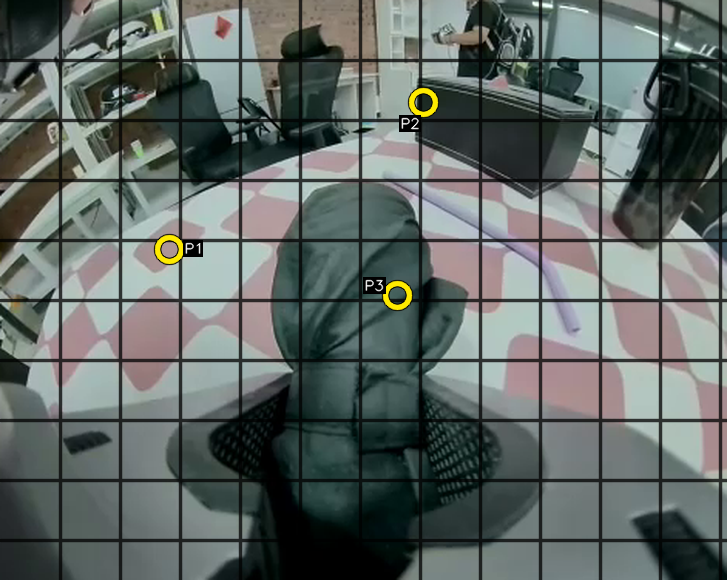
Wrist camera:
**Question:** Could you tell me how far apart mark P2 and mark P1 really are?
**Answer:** Roughly 37.0 cm in a straight line.

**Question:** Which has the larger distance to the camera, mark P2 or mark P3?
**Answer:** It's mark P2.

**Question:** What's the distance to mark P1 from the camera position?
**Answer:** Around 19.6 cm.

